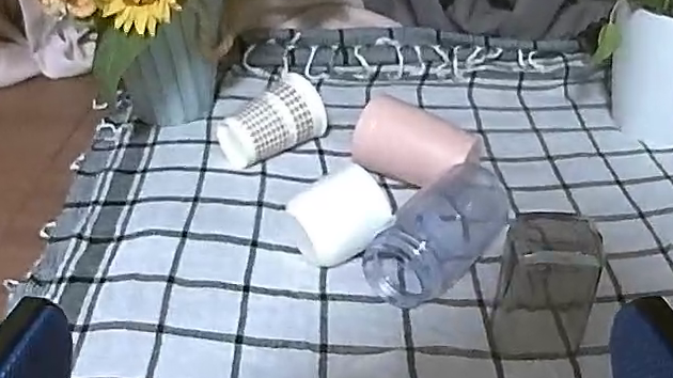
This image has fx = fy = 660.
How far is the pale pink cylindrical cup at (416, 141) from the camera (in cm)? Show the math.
Physical size: about 6.9 cm
Edge pixels: (399, 182), (429, 113)
Apparent size = sqrt((429 - 399)^2 + (182 - 113)^2) = 75 px
Distance = focal length * physical size / apparent size = 660 * 6.9 / 75 = 60.7 cm
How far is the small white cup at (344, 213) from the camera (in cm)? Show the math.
Physical size: about 8.0 cm
Edge pixels: (297, 244), (384, 188)
Apparent size = sqrt((384 - 297)^2 + (244 - 188)^2) = 103 px
Distance = focal length * physical size / apparent size = 660 * 8.0 / 103 = 51.3 cm
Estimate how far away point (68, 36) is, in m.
0.86
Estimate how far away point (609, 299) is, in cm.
47.3
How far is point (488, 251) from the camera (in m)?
0.53
